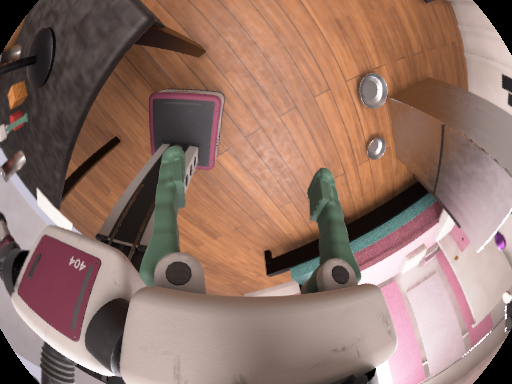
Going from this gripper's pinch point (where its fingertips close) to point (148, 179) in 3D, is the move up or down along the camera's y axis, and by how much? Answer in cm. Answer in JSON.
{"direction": "up", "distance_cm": 3.1}

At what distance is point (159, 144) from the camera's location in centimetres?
83.1

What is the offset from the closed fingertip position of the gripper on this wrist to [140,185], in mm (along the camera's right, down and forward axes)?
(-417, -7, 406)

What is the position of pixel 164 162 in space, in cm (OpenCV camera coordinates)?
(-6.0, -1.9, 10.3)

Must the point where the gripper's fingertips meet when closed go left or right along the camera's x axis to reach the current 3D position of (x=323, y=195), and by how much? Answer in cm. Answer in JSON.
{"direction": "right", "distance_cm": 4.8}

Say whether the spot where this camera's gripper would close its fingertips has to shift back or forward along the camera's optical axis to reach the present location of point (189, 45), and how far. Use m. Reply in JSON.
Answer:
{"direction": "forward", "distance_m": 0.354}

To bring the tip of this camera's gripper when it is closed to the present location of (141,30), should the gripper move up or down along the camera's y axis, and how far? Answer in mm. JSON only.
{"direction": "up", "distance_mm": 289}

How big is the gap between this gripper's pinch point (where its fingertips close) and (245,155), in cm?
108.0

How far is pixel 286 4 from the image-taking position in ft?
1.84

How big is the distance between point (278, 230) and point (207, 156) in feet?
3.66

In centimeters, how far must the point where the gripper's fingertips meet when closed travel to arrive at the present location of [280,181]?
122.7

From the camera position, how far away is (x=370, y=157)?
46.93 inches

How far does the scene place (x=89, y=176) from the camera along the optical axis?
114.0 centimetres

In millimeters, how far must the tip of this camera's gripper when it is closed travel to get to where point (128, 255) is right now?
427

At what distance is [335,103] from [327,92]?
0.317 ft

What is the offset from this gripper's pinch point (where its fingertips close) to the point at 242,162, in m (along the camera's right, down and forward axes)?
(-0.092, -0.192, 1.085)

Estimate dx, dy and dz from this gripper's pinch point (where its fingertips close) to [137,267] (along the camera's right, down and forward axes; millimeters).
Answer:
(-286, 201, 196)

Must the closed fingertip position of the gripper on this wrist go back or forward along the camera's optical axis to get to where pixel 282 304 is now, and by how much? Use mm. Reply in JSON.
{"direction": "back", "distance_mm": 94}

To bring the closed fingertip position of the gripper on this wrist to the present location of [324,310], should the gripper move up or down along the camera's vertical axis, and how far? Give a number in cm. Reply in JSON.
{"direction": "down", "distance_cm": 5.0}

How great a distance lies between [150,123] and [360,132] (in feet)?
4.55
